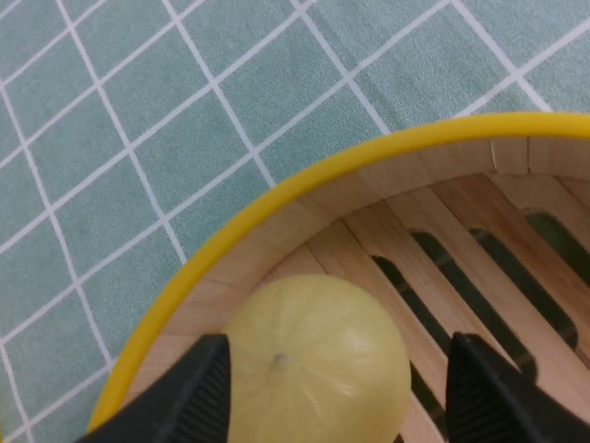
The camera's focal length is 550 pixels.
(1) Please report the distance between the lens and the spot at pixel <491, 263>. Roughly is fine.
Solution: about 0.17 metres
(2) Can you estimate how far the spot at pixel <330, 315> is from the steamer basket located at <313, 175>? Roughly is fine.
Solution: about 0.04 metres
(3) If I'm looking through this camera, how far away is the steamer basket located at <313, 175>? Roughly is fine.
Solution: about 0.16 metres
